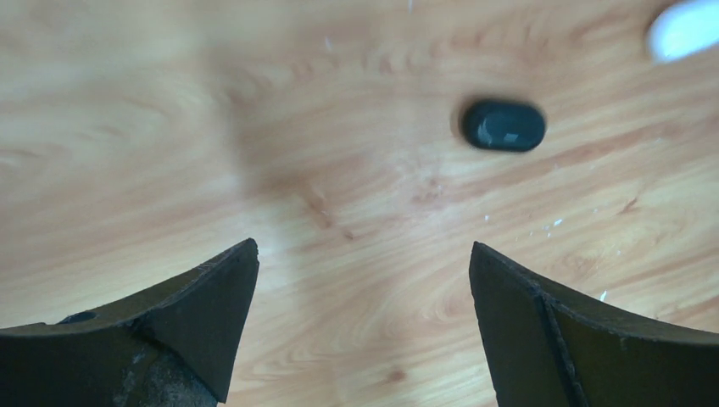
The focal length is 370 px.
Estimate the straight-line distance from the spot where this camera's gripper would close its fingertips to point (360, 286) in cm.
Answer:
15.8

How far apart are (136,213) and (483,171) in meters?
0.26

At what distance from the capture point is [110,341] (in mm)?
62

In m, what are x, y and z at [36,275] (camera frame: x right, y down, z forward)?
(-0.227, 0.047, 0.250)

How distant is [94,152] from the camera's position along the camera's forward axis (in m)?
0.24

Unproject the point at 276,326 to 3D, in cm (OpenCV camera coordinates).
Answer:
(-7.2, 9.6, 29.4)

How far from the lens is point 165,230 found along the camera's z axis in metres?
0.26

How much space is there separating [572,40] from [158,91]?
0.31m

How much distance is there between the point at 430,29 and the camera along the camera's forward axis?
26.1 cm

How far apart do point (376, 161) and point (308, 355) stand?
171 mm

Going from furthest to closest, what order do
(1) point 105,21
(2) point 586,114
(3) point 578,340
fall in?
(2) point 586,114
(1) point 105,21
(3) point 578,340

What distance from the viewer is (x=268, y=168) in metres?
0.26

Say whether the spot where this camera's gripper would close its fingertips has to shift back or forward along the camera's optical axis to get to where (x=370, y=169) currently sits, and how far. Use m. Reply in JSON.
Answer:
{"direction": "forward", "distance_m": 0.129}

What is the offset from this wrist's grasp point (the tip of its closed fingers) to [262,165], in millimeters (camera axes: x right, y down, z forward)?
(-73, -47, 112)

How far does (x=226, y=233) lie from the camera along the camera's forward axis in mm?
269

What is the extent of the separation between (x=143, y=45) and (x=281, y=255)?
0.548ft

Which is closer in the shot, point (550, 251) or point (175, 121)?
point (175, 121)

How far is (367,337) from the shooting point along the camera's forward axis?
31.3cm

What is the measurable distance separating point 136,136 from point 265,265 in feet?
0.41

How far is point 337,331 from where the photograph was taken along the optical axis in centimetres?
30.6

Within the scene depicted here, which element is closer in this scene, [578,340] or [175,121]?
[578,340]

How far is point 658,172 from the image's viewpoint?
1.087ft

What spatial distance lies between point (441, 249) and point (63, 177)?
0.28 m

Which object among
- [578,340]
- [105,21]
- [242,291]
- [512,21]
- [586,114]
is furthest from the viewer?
[586,114]

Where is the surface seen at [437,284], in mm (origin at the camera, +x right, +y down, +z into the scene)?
(61, 66, 314)

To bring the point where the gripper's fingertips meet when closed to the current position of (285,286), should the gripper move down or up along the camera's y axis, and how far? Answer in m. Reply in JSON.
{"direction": "down", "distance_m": 0.045}

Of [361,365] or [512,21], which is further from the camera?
[361,365]
